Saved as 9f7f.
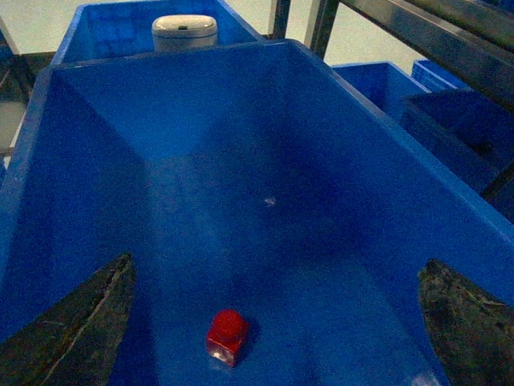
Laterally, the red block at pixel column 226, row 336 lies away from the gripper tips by 3.0 cm left.
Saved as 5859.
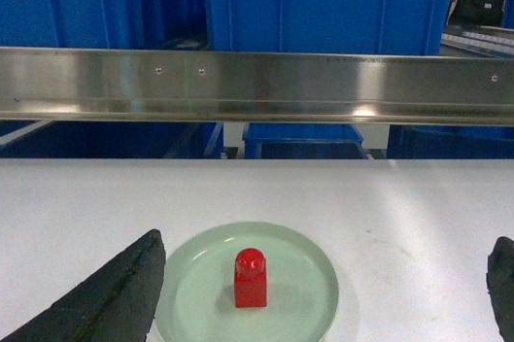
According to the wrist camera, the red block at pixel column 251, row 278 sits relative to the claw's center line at 21.0 cm down.
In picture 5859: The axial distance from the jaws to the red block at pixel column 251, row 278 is 17.7 cm.
